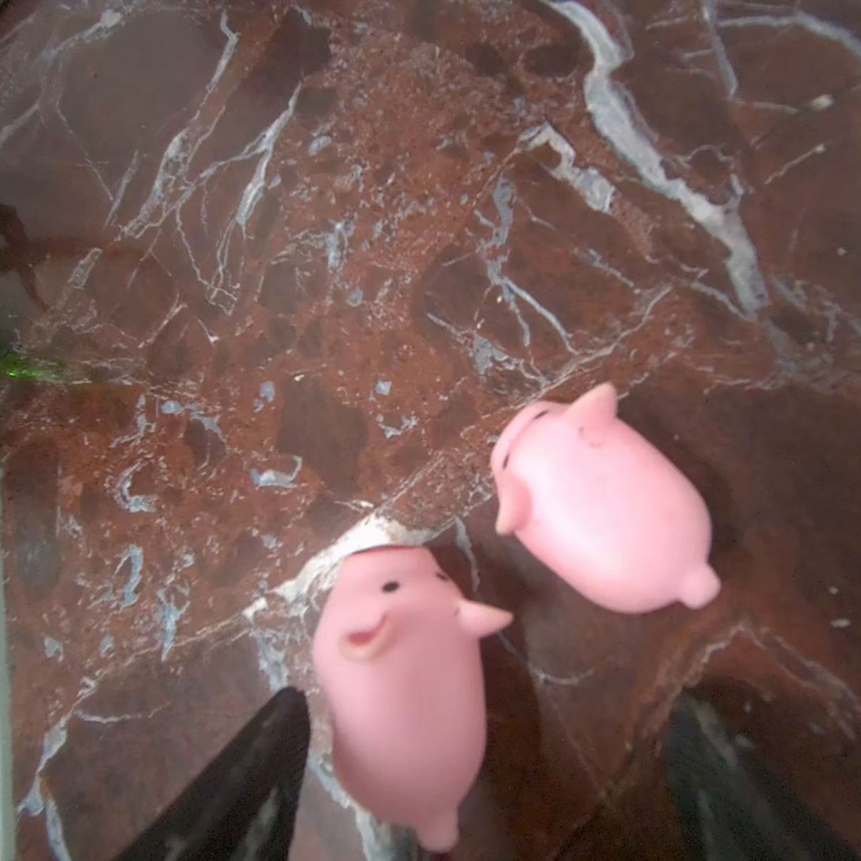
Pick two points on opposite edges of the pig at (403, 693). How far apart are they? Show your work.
Actual size: about 3.1 cm
Edge pixels: (317, 676), (485, 711)
Size in pixels = sqrt((485 - 317)^2 + (711 - 676)^2) = 172 px
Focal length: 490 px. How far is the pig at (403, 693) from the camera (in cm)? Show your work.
Distance = focal length * actual size / size in pixels = 490 * 3.1 / 172 = 8.8 cm
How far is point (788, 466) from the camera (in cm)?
10.4
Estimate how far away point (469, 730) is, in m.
0.088
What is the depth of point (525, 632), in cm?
11.0
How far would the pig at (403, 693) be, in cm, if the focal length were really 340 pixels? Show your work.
Distance = focal length * actual size / size in pixels = 340 * 3.1 / 172 = 6.1 cm
